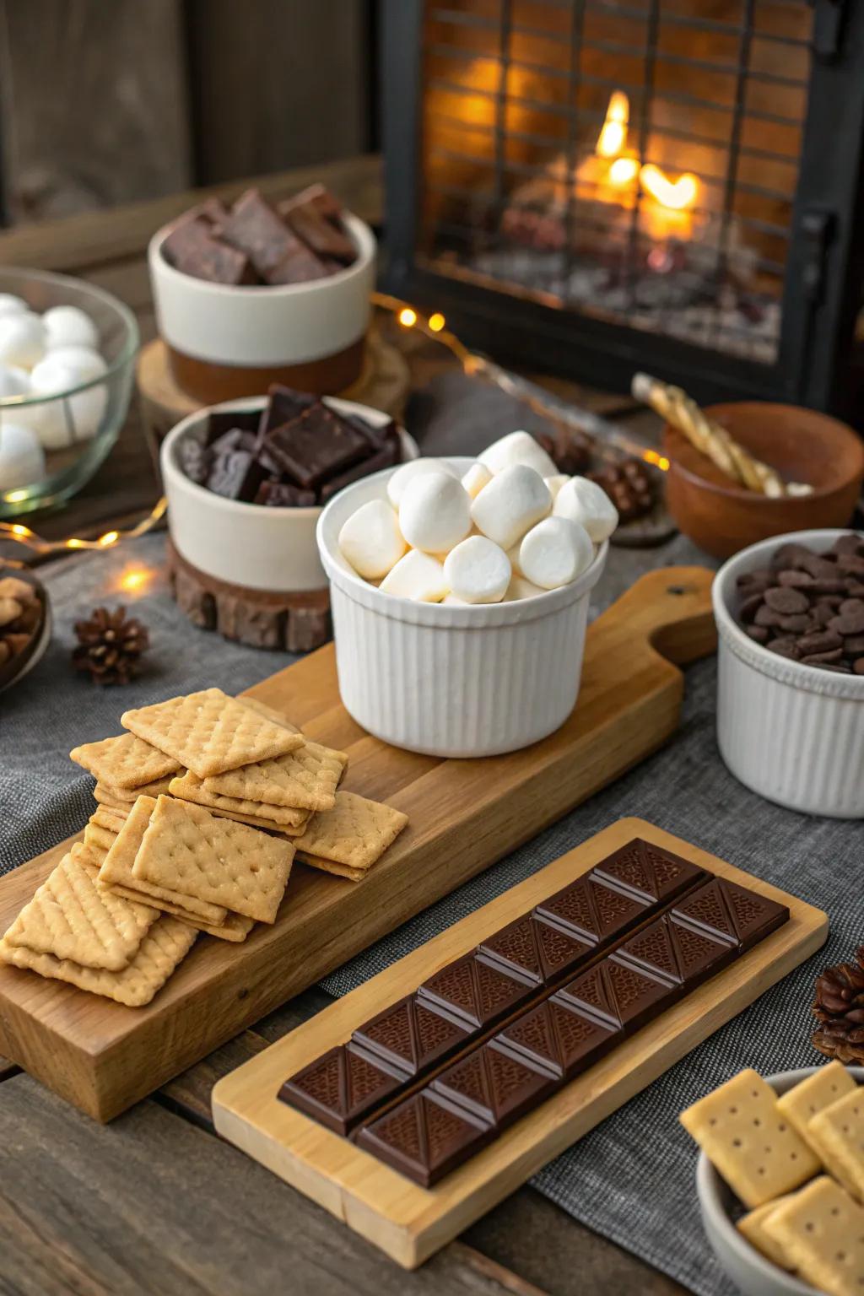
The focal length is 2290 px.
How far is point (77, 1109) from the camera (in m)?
0.745
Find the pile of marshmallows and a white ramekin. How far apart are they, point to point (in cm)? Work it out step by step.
Pile of marshmallows: at (479, 527), depth ≈ 82.3 cm
White ramekin: at (452, 655), depth ≈ 82.4 cm
Difference across the image ≈ 4.7 cm
Depth difference = 82.4 - 82.3 = 0.1 cm
Distance = sqrt(difference across the image^2 + depth difference^2) = sqrt(4.7^2 + 0.1^2) = 4.7 cm
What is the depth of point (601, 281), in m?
1.145
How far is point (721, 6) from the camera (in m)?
1.039
